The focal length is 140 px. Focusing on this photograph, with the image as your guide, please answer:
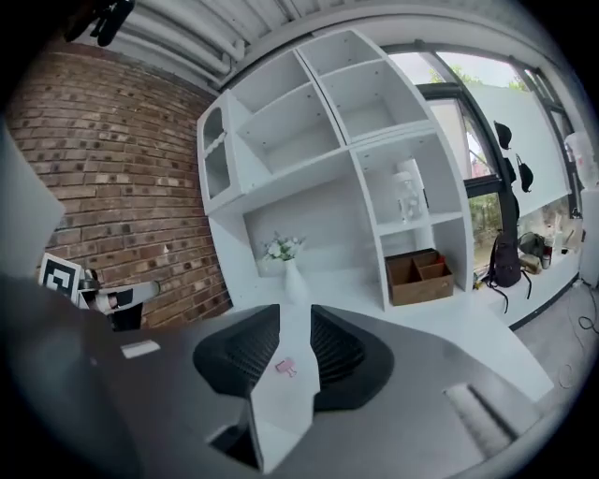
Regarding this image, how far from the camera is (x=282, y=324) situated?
460 millimetres

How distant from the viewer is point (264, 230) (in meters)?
0.888

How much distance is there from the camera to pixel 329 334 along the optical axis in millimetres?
76

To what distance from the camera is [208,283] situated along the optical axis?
0.698 meters

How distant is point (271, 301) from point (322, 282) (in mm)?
272

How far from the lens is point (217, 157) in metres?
0.567

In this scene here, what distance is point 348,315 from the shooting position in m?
0.083

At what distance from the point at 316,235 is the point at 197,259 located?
0.671 meters

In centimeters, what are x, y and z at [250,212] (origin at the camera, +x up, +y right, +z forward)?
(16.1, -32.3, 91.4)

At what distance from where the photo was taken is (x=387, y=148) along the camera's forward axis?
33.7cm

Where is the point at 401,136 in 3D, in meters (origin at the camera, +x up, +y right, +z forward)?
(0.276, 0.284, 0.286)

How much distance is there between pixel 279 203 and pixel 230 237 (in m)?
0.341

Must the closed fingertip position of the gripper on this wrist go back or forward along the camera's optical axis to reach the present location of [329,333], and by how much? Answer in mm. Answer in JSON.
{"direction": "back", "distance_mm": 31}

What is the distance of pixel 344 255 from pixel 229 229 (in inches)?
25.57

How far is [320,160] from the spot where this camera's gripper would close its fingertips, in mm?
416

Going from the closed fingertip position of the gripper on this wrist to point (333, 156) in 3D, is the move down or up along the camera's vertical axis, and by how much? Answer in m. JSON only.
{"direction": "up", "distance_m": 0.295}

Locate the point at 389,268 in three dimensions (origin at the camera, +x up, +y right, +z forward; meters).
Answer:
(-0.112, 0.326, 0.446)

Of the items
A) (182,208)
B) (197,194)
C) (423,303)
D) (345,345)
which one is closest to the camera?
(345,345)

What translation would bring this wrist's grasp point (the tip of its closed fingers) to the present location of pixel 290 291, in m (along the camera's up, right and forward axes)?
(-0.181, -0.026, 0.473)

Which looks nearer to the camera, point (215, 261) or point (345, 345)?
point (345, 345)

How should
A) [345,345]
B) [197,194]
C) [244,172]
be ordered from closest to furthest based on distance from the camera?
1. [345,345]
2. [244,172]
3. [197,194]

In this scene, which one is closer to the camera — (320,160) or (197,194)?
(320,160)

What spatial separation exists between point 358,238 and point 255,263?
0.672 m

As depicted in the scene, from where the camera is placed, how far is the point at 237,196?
1.757ft

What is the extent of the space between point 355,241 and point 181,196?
970 mm

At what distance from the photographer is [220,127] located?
1.770 ft

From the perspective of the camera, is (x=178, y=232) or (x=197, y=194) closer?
(x=178, y=232)
